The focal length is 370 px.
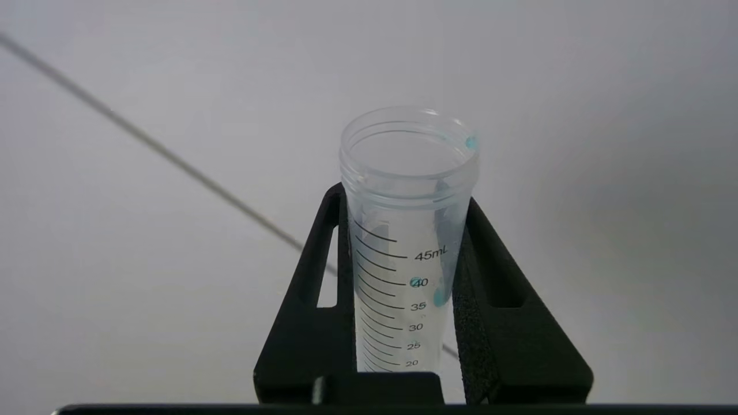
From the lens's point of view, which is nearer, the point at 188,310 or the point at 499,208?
the point at 499,208

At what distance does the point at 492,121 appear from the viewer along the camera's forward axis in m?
0.266

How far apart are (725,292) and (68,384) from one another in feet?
2.021

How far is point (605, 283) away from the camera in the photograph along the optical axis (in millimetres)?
282

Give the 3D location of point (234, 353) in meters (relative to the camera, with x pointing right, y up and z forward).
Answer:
(-0.125, -0.143, 0.356)

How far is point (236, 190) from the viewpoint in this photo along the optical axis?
1.011 feet

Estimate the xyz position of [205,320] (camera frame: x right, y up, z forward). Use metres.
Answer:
(-0.151, -0.110, 0.350)

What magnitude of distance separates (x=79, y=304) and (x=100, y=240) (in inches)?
3.17

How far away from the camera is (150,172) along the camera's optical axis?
311 mm

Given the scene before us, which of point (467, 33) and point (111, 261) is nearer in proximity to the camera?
point (467, 33)

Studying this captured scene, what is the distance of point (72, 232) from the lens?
0.338 meters

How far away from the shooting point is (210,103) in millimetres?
289

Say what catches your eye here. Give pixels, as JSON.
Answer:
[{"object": "emptied test tube", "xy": [406, 231]}]

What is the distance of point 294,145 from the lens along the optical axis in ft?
0.958

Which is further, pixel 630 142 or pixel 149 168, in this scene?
pixel 149 168

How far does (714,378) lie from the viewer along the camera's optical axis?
0.950ft

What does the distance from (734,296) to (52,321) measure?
601 mm

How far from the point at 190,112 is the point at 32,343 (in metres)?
0.320
